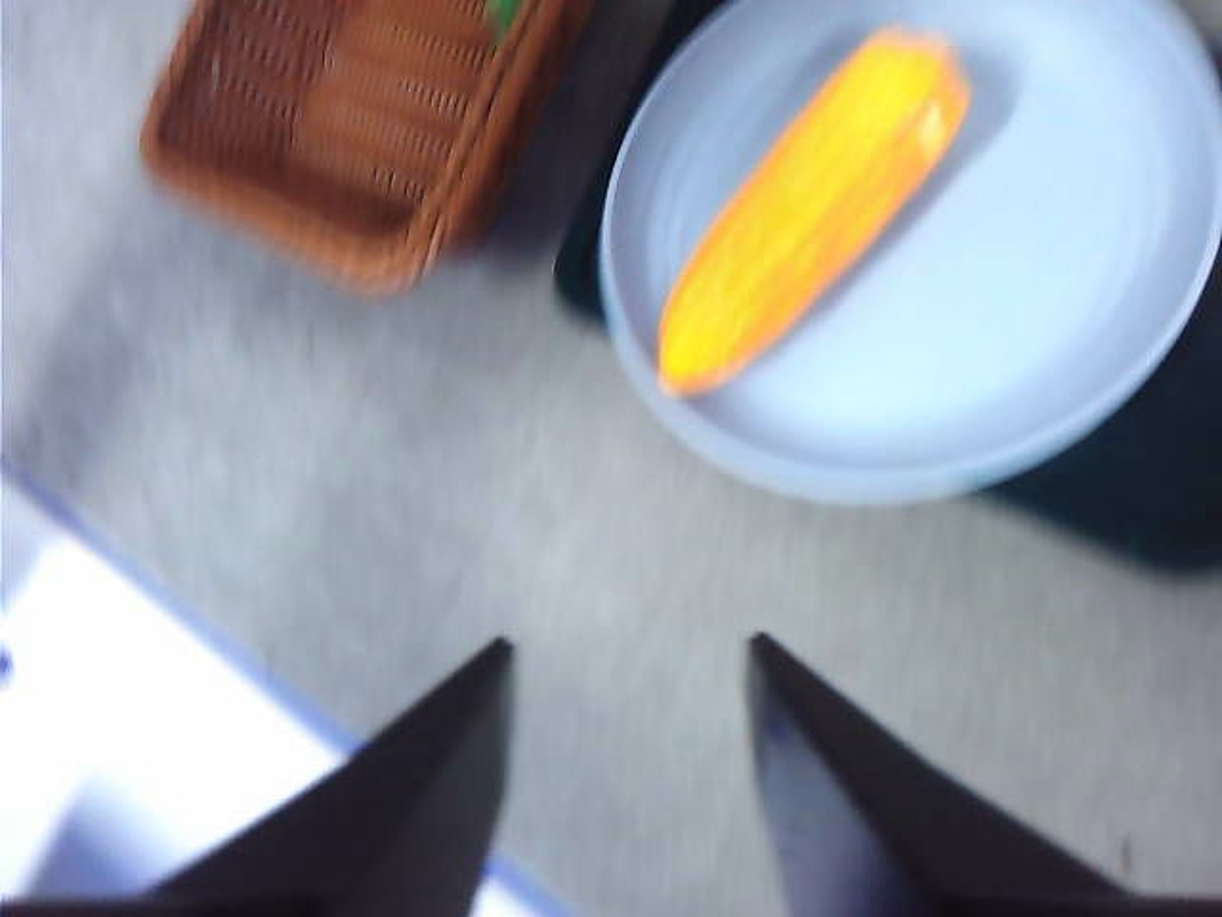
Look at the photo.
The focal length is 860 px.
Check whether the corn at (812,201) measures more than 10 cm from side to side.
No
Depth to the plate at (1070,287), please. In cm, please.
28.0 cm
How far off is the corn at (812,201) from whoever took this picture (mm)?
275 mm
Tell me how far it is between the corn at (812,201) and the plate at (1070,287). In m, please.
0.089 m
